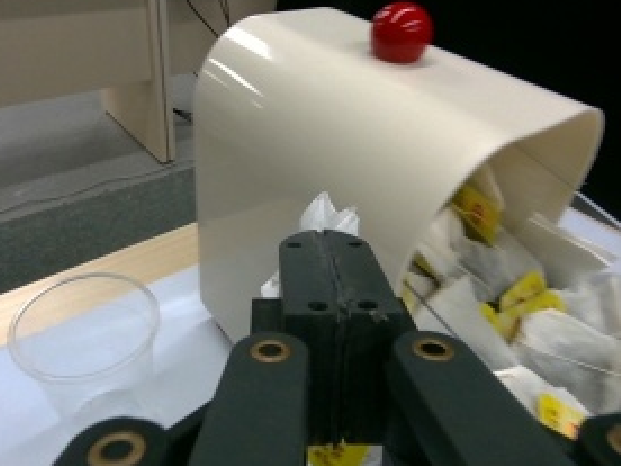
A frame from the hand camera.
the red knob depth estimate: 0.201m
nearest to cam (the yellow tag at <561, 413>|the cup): The yellow tag
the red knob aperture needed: 0.025m
